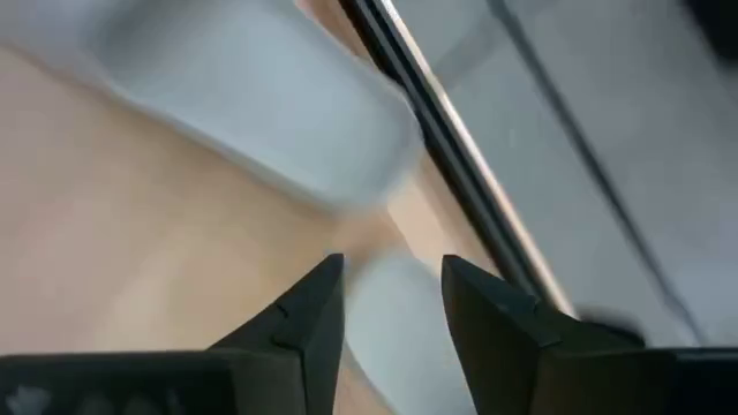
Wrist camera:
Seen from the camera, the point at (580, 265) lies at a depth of 143.9 cm.
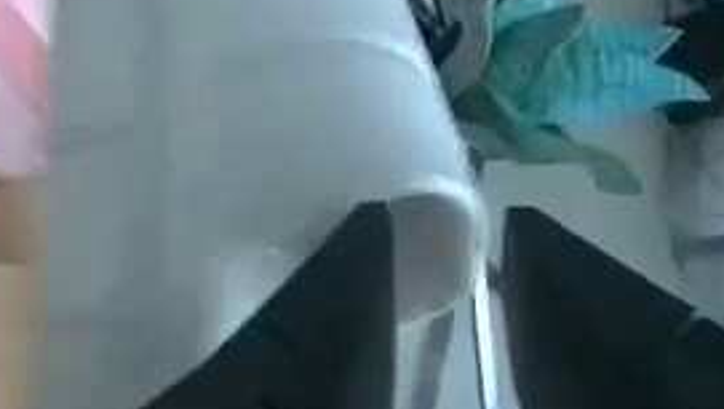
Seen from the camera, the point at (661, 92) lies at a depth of 50.9 cm.
